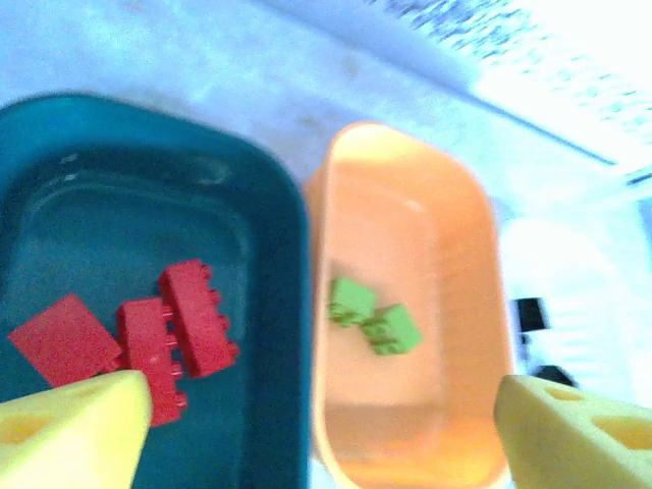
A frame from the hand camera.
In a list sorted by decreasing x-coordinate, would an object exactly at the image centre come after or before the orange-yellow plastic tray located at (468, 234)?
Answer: after
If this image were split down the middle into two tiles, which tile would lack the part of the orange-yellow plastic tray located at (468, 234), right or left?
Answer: left
